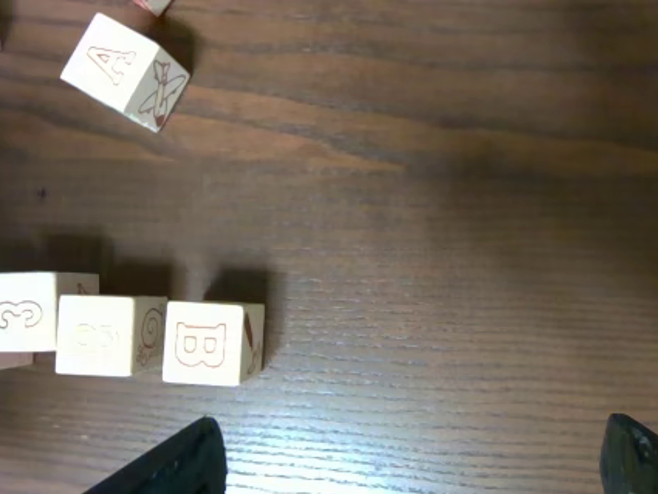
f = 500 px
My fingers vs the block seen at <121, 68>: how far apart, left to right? left by 110 millimeters
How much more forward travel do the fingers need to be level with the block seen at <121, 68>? 136 millimeters
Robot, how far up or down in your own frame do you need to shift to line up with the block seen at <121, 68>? up by 64 millimeters
